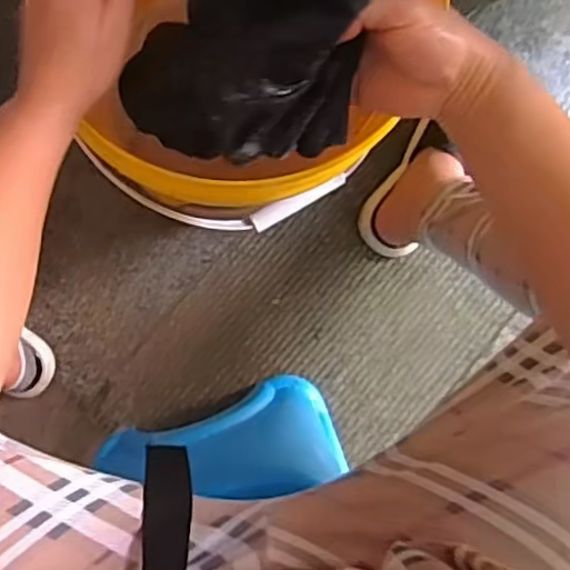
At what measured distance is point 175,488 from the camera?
0.470 metres

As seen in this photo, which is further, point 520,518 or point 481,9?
point 481,9

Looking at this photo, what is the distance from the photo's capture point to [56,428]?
30.92 inches

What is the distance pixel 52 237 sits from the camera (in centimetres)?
79.9

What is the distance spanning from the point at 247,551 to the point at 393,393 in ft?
1.414

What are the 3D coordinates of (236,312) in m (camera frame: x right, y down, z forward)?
(-0.064, 0.030, 0.831)

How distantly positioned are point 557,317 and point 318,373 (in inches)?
18.35

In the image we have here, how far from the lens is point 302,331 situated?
2.767ft

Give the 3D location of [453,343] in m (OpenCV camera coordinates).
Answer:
(0.188, 0.063, 0.868)

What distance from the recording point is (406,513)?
0.460 meters

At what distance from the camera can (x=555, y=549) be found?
441mm

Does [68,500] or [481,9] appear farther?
[481,9]

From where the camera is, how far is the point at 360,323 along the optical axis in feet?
2.796

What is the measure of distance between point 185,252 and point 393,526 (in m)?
0.446

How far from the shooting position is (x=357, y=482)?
1.565 ft

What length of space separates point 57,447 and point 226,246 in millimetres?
306

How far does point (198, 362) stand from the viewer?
82.6 centimetres

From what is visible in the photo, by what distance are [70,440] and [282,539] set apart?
0.413 m

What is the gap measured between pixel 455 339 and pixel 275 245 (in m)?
0.237

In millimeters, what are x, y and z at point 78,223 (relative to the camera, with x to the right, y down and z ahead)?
(-255, -75, 801)
